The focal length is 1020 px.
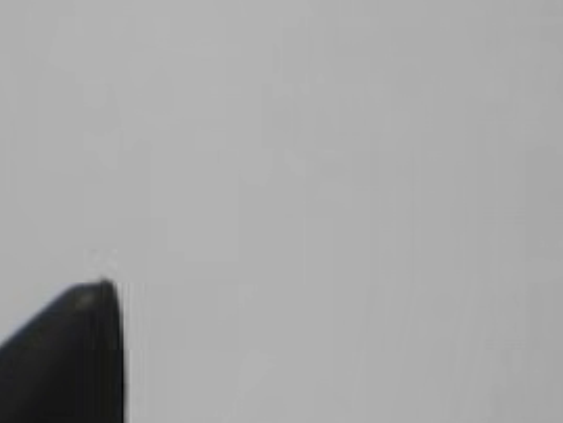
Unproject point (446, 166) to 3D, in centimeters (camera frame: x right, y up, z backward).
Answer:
(7.2, 1.9, -44.3)

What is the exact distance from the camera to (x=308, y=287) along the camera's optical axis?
41.2cm

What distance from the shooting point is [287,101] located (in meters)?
0.47

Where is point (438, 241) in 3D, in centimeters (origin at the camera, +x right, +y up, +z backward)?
(6.4, -1.2, -42.0)

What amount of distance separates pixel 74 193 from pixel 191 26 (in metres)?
0.11

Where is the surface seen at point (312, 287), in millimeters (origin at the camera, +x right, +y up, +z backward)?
(13, -30, -412)

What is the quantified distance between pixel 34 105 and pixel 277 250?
0.14 m

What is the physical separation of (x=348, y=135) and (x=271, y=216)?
0.06m

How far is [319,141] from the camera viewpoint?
456 mm

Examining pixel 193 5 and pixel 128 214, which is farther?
pixel 193 5

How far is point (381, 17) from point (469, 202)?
119 millimetres

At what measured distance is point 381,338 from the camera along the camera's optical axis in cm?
39.6

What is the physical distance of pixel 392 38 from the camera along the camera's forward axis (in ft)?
1.61

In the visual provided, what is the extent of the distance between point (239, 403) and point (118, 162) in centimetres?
12.9

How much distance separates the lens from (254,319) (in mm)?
406

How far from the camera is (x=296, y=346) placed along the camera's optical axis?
15.66 inches

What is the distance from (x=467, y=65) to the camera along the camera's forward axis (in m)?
0.48

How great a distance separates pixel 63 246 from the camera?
1.422 feet
